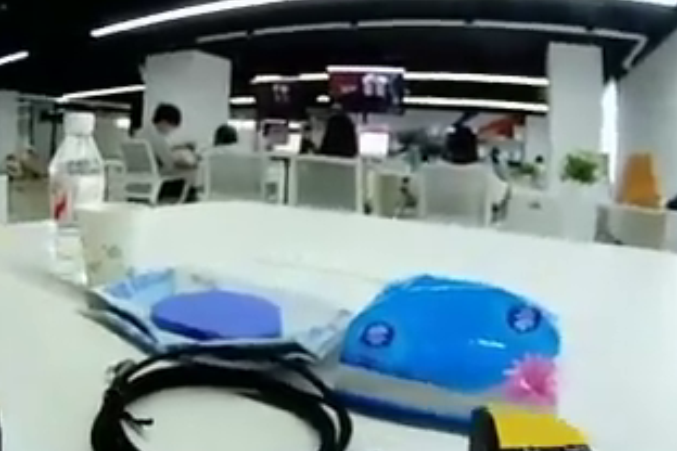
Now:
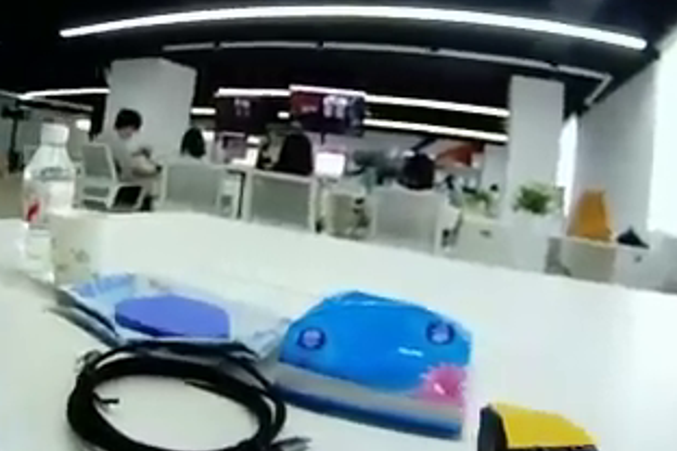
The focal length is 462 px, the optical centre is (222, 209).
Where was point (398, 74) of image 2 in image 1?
[434, 49]
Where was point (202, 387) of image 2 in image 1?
[252, 396]
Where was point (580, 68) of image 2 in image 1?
[615, 30]
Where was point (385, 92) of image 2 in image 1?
[423, 68]
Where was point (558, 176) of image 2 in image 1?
[602, 143]
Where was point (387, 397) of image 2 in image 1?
[466, 399]
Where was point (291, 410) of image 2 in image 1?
[357, 420]
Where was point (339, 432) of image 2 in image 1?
[413, 442]
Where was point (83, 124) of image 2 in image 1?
[122, 122]
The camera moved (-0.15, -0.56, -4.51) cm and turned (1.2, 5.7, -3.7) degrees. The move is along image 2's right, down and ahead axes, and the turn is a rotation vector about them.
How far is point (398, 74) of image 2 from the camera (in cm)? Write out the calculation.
Same point in image 1: (434, 49)
Lens distortion: too large to triangulate
Estimated depth ≈ 467.4 cm
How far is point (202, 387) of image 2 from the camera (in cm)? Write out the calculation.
Same point in image 1: (252, 396)
Lens distortion: too large to triangulate
Estimated depth ≈ 30.1 cm
